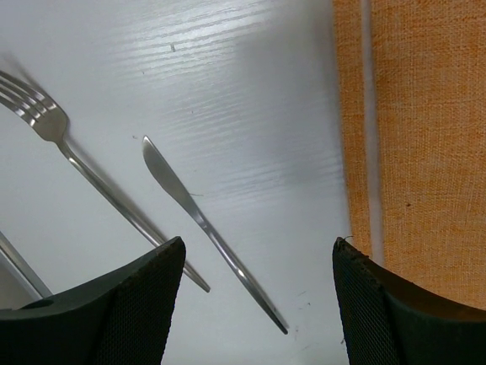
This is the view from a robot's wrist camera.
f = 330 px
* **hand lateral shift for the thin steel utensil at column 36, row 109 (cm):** left 14.6
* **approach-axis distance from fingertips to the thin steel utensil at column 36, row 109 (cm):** 9.9
